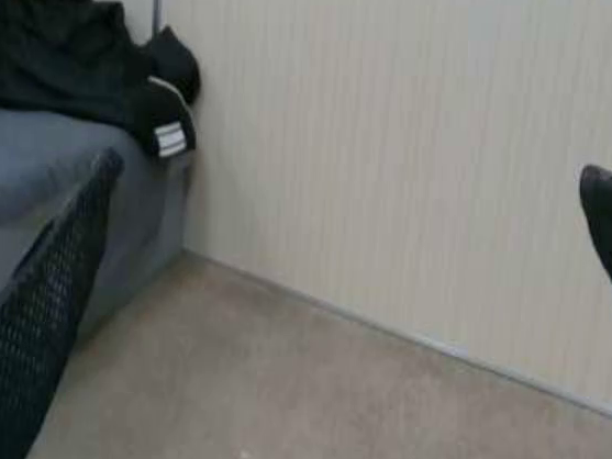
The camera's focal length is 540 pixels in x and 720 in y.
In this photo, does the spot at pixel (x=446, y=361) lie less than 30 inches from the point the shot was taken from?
no
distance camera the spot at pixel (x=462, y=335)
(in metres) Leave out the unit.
1.117
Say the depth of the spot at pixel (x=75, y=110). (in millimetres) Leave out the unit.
1018
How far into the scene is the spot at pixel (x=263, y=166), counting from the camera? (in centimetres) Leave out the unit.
122.5
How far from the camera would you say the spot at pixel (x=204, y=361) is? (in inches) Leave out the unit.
40.2
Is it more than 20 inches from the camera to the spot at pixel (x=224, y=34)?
yes
